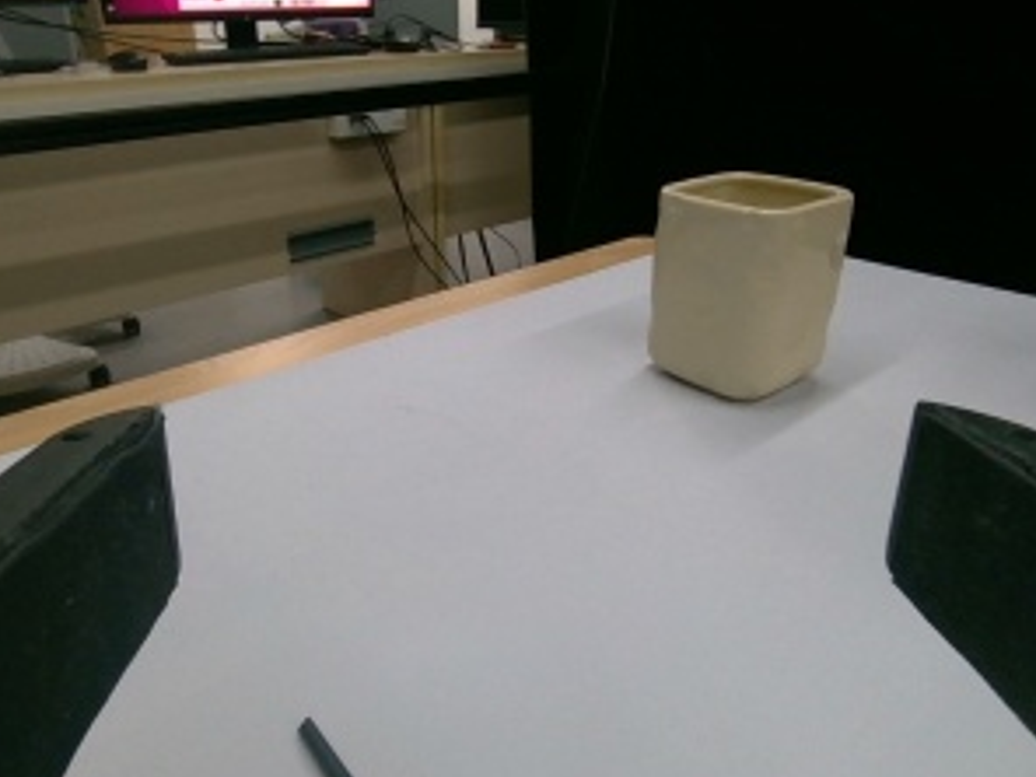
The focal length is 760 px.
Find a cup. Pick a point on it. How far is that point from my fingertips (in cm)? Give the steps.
Where the fingertips would meet: at (513, 439), depth ≈ 11.4 cm
Cup: at (754, 285), depth ≈ 37.8 cm
Forward = object depth − fingertip depth = 37.8 − 11.4 = 26.4 cm
Right of the fingertips ≈ 14.3 cm
Down from the fingertips ≈ -5.9 cm
Distance = √(forward² + right² + down²) = √(26.4² + 14.3² + (-5.9)²) = 30.6 cm
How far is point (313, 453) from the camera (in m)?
0.38
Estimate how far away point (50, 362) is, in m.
1.71
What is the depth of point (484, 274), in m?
2.01
